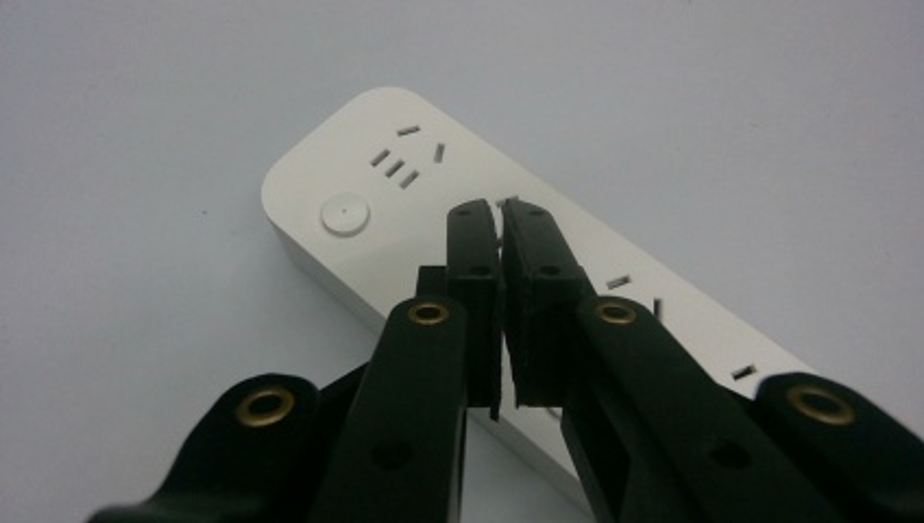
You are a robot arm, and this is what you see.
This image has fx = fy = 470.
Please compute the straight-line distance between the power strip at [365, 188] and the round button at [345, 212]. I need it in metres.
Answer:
0.011m
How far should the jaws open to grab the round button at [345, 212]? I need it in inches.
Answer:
0.6in
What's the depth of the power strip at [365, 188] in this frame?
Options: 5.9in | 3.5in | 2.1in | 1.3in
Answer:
5.9in
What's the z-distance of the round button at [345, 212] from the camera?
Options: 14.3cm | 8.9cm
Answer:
14.3cm
